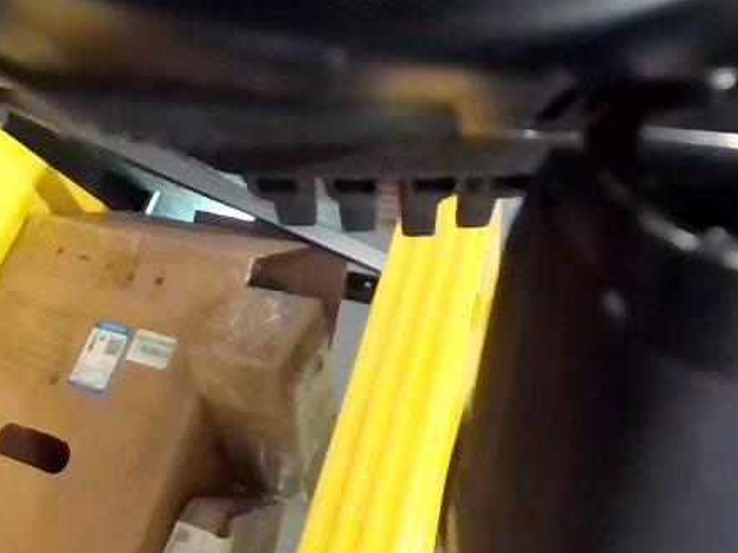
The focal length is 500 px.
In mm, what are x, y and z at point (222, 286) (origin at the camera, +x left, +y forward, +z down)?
(140, 490, 12)

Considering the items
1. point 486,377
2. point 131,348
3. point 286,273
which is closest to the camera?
point 486,377

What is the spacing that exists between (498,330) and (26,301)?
1.981ft

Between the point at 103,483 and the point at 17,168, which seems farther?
the point at 17,168

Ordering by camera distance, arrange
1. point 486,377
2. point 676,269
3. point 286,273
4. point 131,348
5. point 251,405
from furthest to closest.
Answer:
point 286,273
point 131,348
point 251,405
point 486,377
point 676,269

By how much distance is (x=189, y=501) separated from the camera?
1.475 feet

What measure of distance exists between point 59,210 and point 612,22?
0.700 meters

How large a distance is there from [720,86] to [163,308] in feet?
1.663

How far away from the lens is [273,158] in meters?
0.067

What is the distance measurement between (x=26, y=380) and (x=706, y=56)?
60.1 centimetres

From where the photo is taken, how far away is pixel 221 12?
0.145 ft

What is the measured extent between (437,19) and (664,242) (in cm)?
3.0

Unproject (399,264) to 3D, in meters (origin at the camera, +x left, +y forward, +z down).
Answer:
(-0.015, 0.253, -0.005)

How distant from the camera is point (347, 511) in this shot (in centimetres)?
21.4

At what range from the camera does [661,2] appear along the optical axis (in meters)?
0.041

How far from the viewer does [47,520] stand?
1.461 feet

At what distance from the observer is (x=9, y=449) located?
48.3 centimetres

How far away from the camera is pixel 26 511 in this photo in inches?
17.93

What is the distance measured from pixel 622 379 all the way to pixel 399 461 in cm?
17.9

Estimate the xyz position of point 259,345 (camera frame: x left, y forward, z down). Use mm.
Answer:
(89, 416, 58)

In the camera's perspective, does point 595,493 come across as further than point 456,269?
No

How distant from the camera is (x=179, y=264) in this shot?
0.511 meters

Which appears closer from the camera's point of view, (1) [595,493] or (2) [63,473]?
(1) [595,493]
